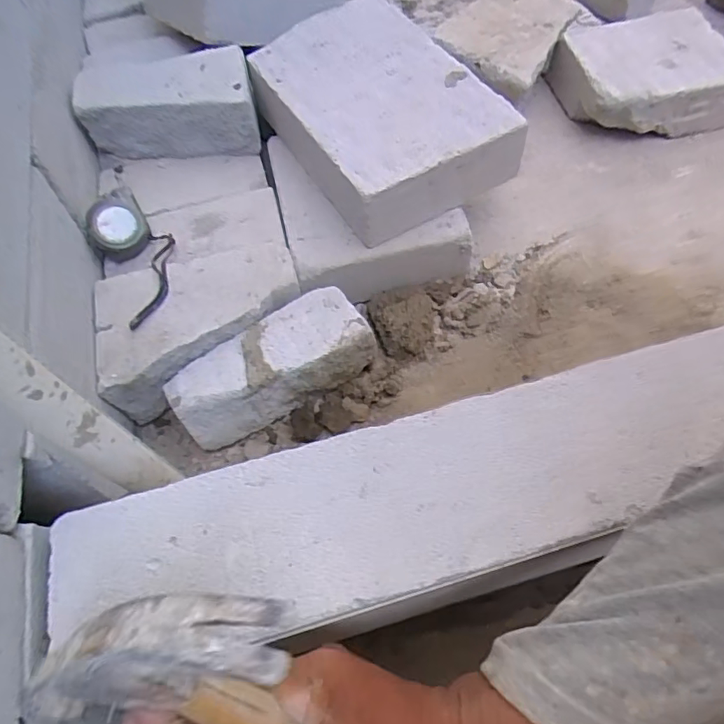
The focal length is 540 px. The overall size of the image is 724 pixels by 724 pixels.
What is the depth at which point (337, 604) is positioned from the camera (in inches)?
11.45

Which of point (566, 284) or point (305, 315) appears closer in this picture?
point (305, 315)

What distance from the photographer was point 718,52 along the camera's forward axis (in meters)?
0.709

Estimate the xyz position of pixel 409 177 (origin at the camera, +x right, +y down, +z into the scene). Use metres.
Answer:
(0.046, -0.178, 0.523)

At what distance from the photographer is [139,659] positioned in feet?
0.642

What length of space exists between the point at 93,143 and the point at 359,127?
0.351 meters

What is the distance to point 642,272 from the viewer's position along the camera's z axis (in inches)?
25.29

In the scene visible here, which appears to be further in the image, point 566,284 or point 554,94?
point 554,94

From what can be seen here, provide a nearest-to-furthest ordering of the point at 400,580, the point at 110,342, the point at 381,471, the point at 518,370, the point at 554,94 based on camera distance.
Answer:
the point at 400,580, the point at 381,471, the point at 110,342, the point at 518,370, the point at 554,94

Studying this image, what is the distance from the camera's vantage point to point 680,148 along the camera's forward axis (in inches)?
29.13

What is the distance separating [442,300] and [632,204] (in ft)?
0.970

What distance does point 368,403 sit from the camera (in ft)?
1.872

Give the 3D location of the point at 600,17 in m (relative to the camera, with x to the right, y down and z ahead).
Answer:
(0.359, -0.519, 0.815)

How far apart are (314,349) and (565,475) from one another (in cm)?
26.6

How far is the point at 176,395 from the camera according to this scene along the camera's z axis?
511 millimetres

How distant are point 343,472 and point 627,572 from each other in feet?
0.516

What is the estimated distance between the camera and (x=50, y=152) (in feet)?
1.741

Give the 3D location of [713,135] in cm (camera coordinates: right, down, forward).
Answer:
(48.5, -31.2, 74.5)

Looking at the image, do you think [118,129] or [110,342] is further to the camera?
[118,129]

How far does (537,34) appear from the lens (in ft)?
2.490

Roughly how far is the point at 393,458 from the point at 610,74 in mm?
647

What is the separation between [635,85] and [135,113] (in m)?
0.620

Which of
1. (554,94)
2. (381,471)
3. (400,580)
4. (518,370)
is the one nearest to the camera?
(400,580)
